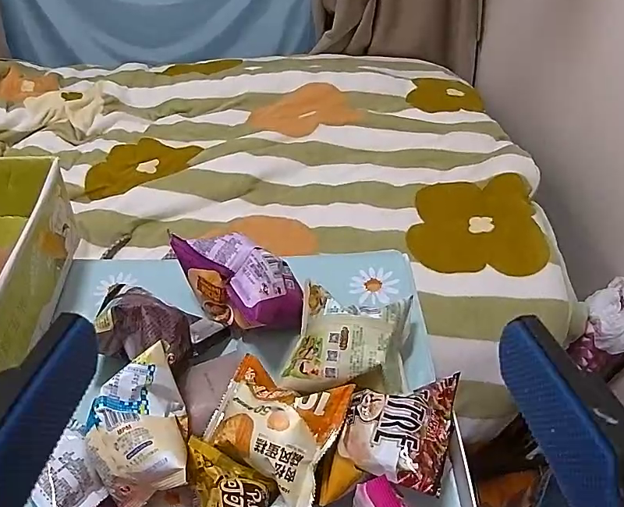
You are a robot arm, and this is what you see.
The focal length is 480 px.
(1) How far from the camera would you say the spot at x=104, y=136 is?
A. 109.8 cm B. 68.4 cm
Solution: A. 109.8 cm
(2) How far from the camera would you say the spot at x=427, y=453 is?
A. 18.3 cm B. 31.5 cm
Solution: B. 31.5 cm
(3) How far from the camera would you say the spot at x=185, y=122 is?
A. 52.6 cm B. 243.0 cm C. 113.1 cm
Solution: C. 113.1 cm
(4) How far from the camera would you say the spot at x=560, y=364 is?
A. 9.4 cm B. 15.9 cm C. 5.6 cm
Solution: A. 9.4 cm
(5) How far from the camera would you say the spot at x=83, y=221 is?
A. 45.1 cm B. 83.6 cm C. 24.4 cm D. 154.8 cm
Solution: B. 83.6 cm
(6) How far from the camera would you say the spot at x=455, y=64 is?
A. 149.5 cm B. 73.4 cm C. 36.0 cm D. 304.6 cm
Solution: A. 149.5 cm
